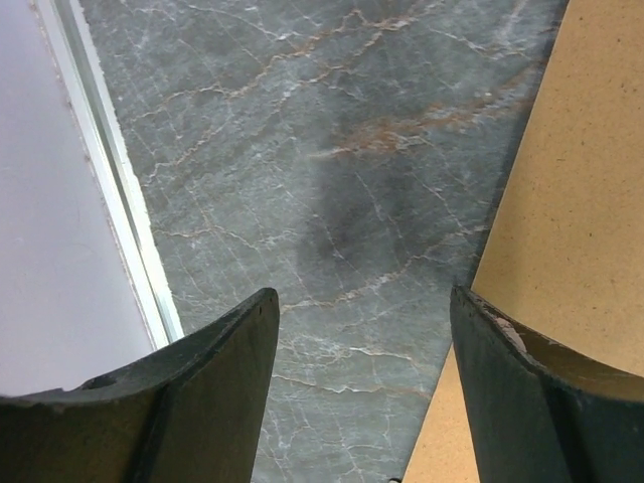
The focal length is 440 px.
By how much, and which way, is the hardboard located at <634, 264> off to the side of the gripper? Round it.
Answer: right by 8 centimeters
